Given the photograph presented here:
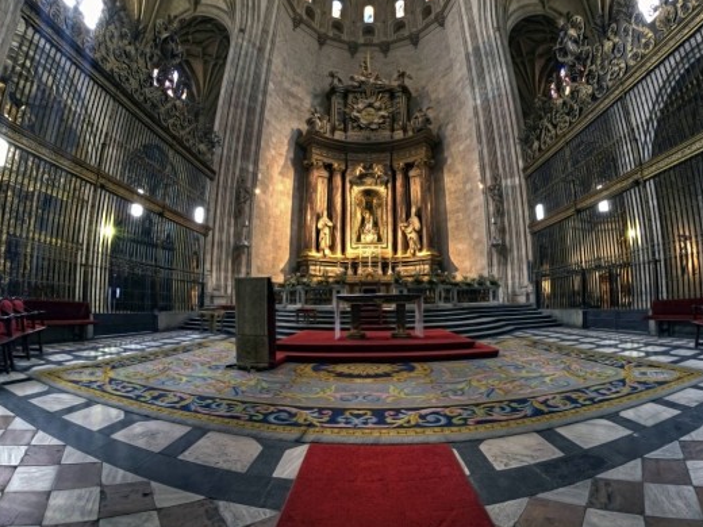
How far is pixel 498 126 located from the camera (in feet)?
48.4

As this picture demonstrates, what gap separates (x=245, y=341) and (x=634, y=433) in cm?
422

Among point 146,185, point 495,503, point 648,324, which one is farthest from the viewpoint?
point 146,185

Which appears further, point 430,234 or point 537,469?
point 430,234

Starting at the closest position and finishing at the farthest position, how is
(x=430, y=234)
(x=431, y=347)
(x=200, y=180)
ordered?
1. (x=431, y=347)
2. (x=200, y=180)
3. (x=430, y=234)

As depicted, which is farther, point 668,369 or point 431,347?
point 431,347

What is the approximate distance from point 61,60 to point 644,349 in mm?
14927

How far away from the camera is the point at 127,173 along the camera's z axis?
1088 centimetres

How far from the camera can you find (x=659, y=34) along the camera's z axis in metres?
8.33

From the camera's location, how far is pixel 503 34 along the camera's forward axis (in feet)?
50.0

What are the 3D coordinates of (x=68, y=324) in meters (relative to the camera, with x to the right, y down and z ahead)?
(-5.84, 1.28, 6.96)

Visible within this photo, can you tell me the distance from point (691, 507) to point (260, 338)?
13.9 feet

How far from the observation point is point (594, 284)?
10.6 metres

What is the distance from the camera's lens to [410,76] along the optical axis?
20.0 meters

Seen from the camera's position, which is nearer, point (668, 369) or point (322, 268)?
point (668, 369)

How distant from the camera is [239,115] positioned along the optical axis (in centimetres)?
1531

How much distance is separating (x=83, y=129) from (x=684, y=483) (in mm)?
13047

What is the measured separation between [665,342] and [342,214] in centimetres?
1448

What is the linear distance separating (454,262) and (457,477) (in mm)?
15947

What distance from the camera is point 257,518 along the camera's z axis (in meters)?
1.48

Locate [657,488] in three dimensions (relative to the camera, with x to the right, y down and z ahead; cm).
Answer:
(156, 115, 161)

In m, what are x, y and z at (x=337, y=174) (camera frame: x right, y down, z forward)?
(-0.75, -4.98, 18.56)

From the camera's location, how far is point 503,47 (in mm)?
14975
